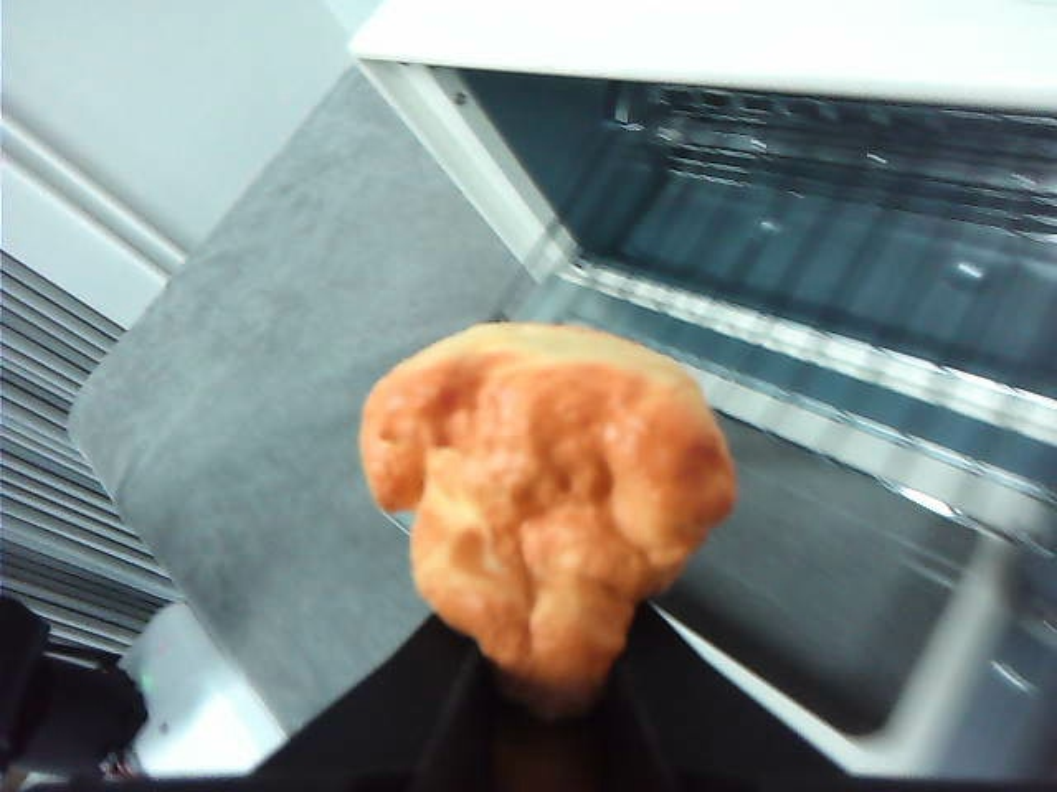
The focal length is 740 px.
- So how far away from us is the bread located at (554, 485) in this picture? (Unit: cm)
- Roughly 8.3 centimetres.
- How wide does the hand have to open to take the bread located at (554, 485)? (Unit: cm)
- Roughly 4.2 centimetres.
- how far away is the open oven located at (694, 33) from the bread located at (554, 485)
(Unit: cm)
- Roughly 17.1 centimetres.
